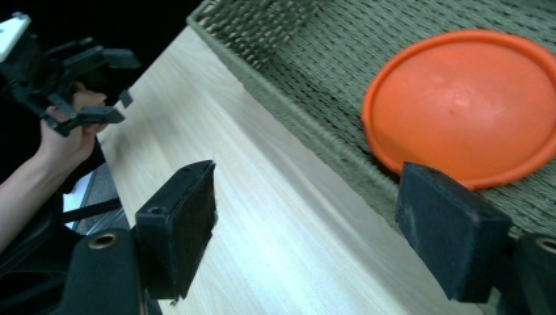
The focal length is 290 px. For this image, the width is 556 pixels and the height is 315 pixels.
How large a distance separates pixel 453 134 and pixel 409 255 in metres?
0.105

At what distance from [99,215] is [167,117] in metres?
1.368

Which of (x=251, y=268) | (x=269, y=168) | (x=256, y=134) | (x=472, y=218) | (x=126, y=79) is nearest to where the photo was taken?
(x=472, y=218)

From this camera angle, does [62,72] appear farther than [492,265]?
Yes

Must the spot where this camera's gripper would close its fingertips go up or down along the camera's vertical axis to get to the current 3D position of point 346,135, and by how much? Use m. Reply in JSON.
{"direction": "up", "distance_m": 0.028}

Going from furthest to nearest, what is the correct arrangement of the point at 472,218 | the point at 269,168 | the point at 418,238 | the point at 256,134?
1. the point at 256,134
2. the point at 269,168
3. the point at 418,238
4. the point at 472,218

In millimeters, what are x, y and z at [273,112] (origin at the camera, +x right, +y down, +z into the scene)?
(-5, -50, 316)

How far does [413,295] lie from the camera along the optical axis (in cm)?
21.9

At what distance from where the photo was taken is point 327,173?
0.950 feet

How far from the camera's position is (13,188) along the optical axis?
398 mm

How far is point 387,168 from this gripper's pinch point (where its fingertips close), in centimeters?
17.1

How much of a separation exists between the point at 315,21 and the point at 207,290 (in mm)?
348

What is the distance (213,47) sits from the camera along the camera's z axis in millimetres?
280

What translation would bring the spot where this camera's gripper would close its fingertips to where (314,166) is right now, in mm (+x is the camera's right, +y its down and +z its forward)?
(29, 3, 187)

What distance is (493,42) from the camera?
0.242 m

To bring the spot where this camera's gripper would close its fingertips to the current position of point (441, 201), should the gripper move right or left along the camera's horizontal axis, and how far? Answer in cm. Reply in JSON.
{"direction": "right", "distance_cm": 3.6}

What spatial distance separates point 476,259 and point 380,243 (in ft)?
0.617

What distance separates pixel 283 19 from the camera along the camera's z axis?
35.1 centimetres

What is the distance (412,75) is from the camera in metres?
0.265

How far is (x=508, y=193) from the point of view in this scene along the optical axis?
0.703ft

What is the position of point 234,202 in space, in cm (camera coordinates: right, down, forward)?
(-5.0, 5.3, 33.0)

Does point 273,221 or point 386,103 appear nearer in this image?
point 386,103

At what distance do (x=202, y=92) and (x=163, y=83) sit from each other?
0.107 metres

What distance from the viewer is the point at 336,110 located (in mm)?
307

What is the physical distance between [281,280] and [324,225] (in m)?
0.067

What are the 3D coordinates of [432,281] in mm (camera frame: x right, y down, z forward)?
(118, 95, 217)

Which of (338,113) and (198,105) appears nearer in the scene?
(338,113)
